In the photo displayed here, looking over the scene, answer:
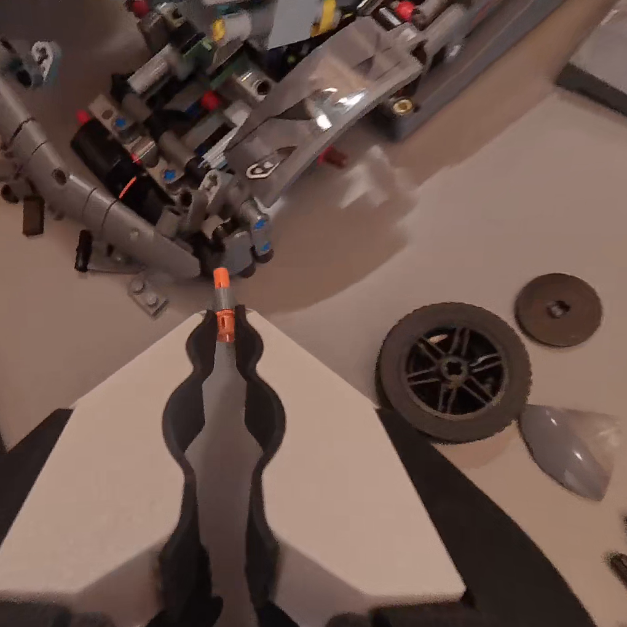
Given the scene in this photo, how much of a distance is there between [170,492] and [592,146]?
18.4 centimetres

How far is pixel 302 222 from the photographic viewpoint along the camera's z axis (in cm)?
18.9

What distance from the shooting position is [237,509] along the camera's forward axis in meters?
0.157

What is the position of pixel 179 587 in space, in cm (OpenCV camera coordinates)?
(-2.0, 4.1, 6.8)

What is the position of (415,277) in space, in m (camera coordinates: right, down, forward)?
(0.032, -0.011, 0.181)

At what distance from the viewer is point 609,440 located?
156 millimetres

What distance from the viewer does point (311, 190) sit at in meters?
0.192

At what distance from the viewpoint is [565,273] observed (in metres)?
0.179

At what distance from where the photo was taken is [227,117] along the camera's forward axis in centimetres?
16.7

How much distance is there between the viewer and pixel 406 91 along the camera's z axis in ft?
0.592

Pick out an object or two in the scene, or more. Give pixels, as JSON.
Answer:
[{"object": "orange pin", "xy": [222, 304]}, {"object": "car model", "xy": [273, 78]}]

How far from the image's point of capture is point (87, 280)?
184 millimetres

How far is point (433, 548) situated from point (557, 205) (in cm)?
14.8
